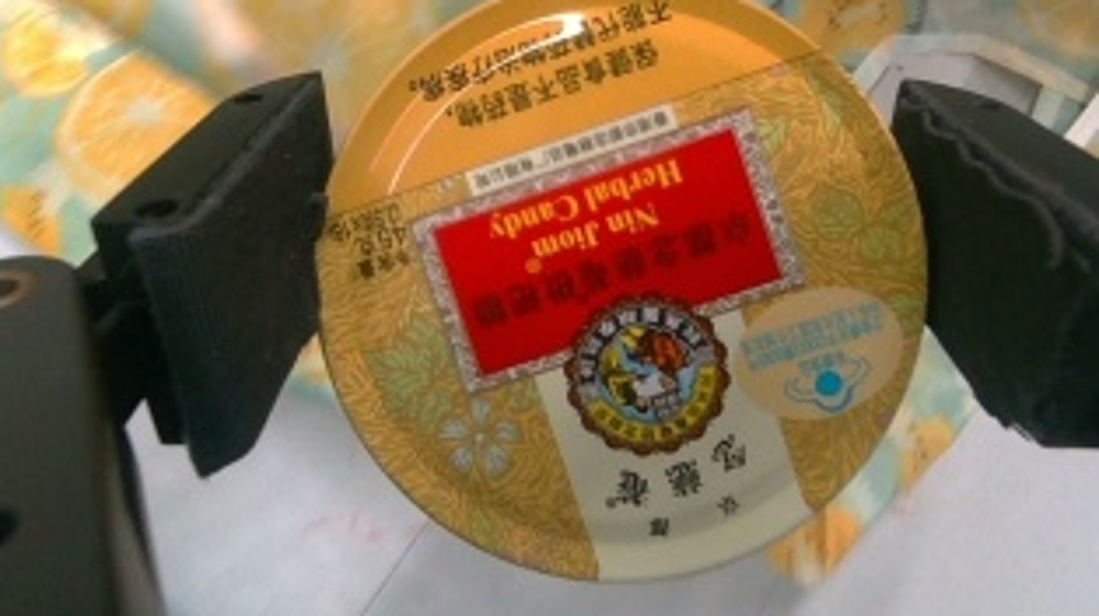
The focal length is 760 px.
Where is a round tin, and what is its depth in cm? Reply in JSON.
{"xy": [624, 274], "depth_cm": 8.0}
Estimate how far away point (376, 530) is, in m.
0.212
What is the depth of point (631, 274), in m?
0.080
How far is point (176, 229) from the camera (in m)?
0.062
